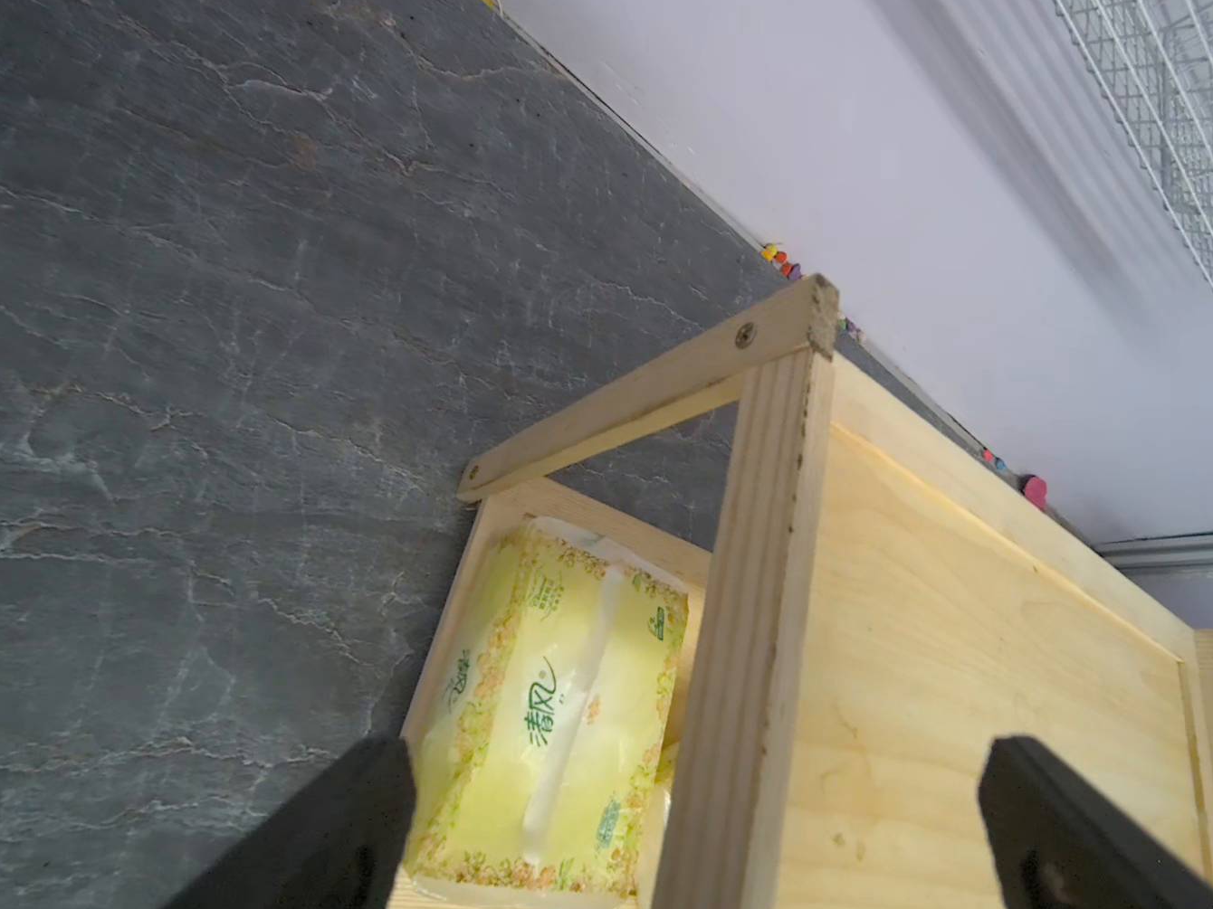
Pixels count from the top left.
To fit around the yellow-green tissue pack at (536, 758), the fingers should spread 10 centimeters.
